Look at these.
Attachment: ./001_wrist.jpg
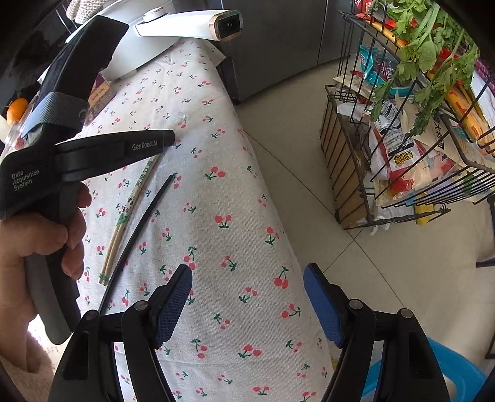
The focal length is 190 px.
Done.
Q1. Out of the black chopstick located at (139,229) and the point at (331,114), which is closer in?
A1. the black chopstick located at (139,229)

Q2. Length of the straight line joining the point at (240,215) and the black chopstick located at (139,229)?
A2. roughly 3.9 in

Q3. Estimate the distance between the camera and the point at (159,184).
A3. roughly 6.8 in

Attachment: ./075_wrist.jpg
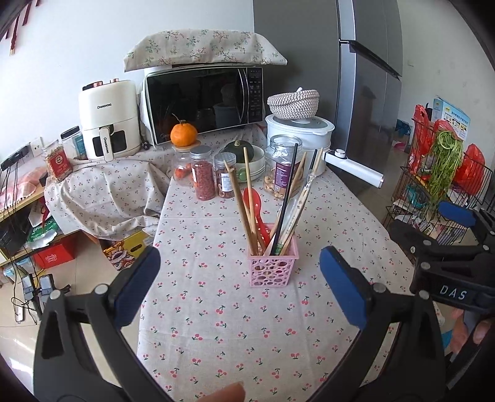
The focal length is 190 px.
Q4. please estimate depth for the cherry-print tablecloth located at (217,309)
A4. roughly 11.1 in

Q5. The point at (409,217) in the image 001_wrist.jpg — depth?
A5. roughly 9.4 in

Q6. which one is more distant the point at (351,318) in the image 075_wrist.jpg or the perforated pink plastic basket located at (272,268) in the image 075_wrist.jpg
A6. the perforated pink plastic basket located at (272,268) in the image 075_wrist.jpg

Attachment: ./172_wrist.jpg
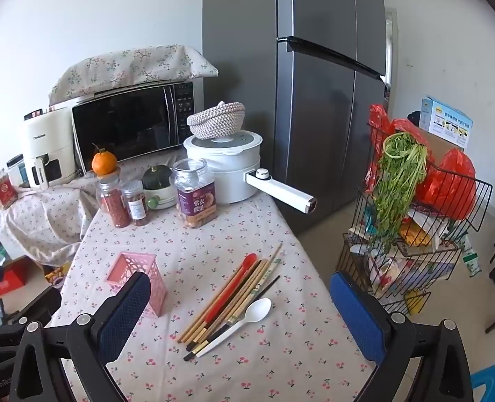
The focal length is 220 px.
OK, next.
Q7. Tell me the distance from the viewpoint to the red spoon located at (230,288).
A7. roughly 15.0 in

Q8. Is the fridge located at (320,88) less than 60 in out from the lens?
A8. yes

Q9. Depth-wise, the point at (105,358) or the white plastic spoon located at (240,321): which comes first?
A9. the point at (105,358)

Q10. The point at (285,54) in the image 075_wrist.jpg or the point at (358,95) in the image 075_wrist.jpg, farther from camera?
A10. the point at (285,54) in the image 075_wrist.jpg

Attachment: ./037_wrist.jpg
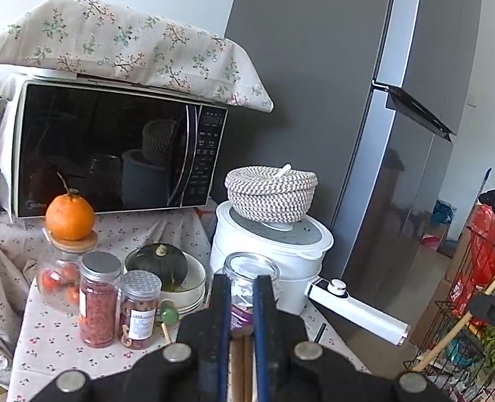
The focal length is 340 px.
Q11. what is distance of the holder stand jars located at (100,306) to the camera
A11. roughly 16.9 in

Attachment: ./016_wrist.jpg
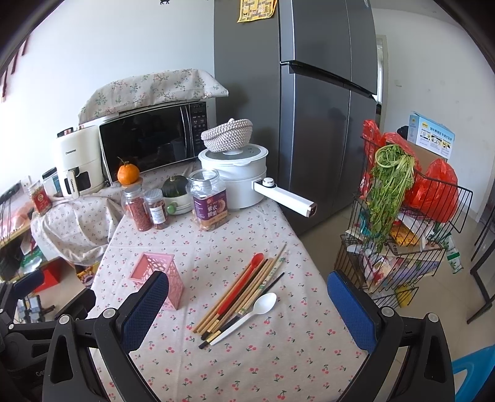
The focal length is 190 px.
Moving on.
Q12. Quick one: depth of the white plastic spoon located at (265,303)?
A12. roughly 13.7 in

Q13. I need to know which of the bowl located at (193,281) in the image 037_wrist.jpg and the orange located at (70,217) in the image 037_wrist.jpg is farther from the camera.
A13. the bowl

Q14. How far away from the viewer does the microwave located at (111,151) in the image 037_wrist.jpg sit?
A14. roughly 23.6 in

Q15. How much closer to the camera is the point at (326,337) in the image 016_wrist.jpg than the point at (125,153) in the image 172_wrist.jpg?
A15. 15.2 in

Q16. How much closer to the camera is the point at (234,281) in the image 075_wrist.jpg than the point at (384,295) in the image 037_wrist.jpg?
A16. 35.3 in

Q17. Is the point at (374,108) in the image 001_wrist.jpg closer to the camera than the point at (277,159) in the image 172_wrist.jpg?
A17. yes

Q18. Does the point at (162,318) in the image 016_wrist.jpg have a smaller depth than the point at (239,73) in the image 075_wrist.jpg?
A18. yes

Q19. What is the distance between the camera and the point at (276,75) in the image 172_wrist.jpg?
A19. roughly 23.8 in

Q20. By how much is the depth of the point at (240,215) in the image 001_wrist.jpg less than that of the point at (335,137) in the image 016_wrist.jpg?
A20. 23.6 in

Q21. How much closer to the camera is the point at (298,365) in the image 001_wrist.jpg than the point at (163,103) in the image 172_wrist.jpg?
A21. 21.3 in

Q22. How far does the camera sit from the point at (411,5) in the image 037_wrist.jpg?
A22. roughly 23.8 in

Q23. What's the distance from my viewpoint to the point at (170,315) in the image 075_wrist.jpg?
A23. roughly 10.5 in

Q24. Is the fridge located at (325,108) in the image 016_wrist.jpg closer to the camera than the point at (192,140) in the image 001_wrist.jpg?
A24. no

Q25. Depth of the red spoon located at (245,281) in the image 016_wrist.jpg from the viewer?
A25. roughly 15.7 in

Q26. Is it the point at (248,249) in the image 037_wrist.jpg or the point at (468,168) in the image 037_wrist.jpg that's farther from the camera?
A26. the point at (468,168) in the image 037_wrist.jpg

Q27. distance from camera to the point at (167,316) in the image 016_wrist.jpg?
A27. roughly 12.8 in

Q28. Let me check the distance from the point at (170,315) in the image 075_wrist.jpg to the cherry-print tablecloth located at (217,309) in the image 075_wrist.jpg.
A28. roughly 3.4 in

